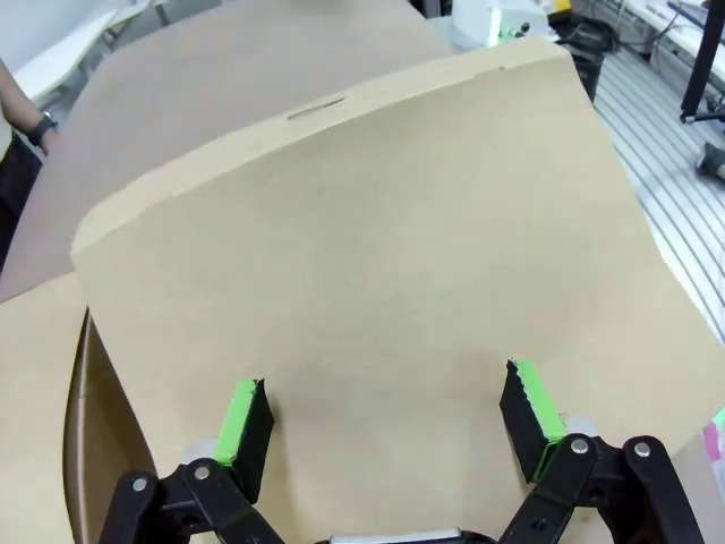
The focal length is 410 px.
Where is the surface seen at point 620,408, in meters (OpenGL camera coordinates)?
(0.091, -0.046, -0.121)

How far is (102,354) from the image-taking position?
0.186 metres

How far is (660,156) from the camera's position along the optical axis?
485 millimetres

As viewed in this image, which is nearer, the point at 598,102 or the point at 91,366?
the point at 91,366

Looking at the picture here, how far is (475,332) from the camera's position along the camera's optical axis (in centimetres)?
13.5

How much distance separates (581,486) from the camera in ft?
0.238

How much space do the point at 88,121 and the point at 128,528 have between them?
2.086ft

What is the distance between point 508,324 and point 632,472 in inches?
2.73

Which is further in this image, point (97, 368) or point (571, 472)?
point (97, 368)

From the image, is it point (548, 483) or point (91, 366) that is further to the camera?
point (91, 366)

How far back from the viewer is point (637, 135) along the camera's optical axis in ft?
1.686

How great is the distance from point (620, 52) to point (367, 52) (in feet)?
1.975

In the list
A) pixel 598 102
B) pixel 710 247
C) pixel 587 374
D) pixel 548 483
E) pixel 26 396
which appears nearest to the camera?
pixel 548 483

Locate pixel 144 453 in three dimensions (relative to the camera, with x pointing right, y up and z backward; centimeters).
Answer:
(-12.3, -9.9, -19.4)

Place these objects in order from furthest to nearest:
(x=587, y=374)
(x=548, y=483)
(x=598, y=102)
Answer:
(x=598, y=102)
(x=587, y=374)
(x=548, y=483)

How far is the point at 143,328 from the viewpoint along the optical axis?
0.132 metres

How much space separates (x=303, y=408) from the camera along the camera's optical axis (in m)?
0.137

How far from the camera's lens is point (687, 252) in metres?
0.397

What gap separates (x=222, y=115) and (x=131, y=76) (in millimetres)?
307

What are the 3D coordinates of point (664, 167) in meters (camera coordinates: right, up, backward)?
(0.443, 0.162, -0.473)

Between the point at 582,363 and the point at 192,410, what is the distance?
142 mm

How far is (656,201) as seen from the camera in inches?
17.54

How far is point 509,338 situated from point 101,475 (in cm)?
19.1
